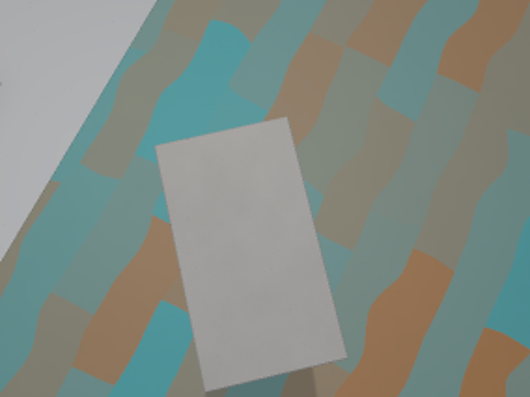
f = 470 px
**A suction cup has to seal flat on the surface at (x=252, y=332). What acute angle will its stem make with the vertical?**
0 degrees

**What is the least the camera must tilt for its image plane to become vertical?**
80 degrees

